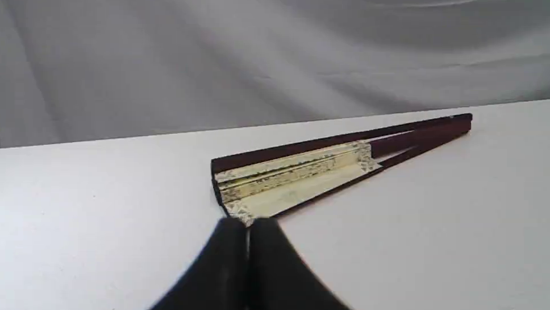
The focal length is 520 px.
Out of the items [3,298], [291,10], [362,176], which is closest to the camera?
[3,298]

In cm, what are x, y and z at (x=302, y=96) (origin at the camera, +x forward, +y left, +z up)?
(150.5, -8.0, 16.8)

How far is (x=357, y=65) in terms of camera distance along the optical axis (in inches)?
57.47

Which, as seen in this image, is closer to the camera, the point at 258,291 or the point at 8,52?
the point at 258,291

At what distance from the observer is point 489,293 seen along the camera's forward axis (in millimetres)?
469

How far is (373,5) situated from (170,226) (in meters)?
1.01

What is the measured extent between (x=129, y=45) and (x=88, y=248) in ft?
3.28

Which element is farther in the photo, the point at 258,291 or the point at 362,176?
the point at 362,176

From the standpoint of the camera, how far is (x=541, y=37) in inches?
55.93

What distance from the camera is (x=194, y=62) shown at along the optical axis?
1.47m

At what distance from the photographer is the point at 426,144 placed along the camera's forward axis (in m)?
0.65

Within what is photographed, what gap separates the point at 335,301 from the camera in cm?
8.3

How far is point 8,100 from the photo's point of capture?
1513mm

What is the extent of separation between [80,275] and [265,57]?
1020mm

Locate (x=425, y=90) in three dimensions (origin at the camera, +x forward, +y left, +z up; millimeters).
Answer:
(1497, -427, 185)

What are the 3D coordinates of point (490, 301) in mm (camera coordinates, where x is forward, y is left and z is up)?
(463, -183, -124)

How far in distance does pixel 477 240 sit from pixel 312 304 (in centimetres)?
48.3

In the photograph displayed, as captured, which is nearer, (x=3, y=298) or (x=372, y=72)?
(x=3, y=298)

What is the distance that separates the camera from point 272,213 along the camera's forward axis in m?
0.56

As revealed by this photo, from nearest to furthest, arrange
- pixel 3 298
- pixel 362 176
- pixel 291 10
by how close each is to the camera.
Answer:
1. pixel 3 298
2. pixel 362 176
3. pixel 291 10

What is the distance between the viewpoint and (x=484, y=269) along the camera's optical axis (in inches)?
19.36

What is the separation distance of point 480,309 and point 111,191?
42.4 cm

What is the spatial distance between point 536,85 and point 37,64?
4.635 feet
